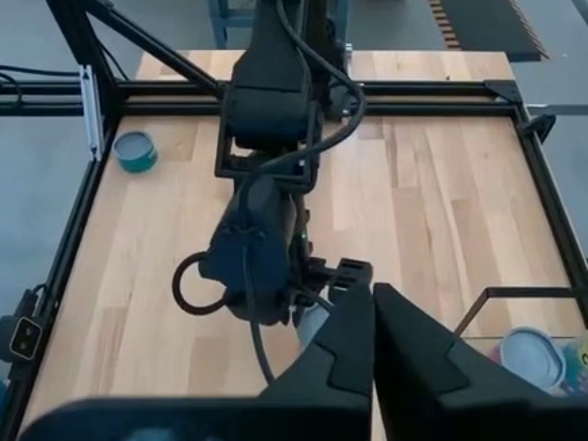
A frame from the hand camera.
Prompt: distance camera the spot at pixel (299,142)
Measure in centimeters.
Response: 36.4 cm

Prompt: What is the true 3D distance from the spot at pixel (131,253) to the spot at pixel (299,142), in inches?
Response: 15.7 in

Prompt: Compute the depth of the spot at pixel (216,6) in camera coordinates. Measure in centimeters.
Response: 205.8 cm

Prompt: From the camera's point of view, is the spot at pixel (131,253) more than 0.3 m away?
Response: Yes

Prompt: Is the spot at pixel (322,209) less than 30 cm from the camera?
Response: No

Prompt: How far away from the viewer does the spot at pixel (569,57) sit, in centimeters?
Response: 221.0 cm

